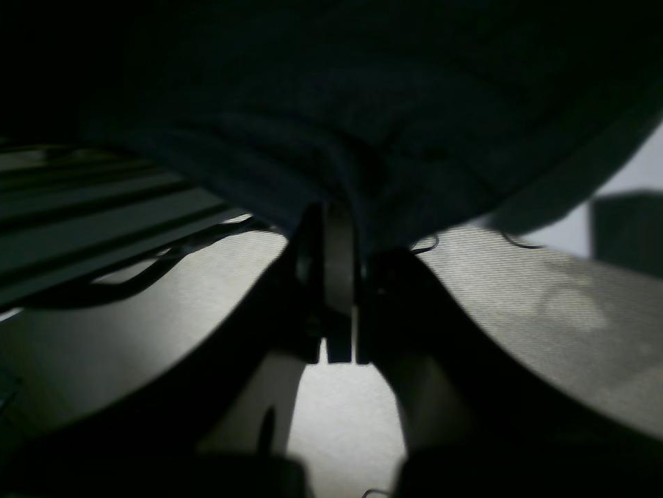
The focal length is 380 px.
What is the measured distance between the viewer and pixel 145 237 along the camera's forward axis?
27.7 cm

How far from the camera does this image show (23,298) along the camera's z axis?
0.751ft

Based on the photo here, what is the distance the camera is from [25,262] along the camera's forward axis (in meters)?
0.226

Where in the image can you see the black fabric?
[387, 126]

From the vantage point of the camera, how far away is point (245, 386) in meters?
0.056

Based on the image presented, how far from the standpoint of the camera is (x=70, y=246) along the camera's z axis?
0.793 ft
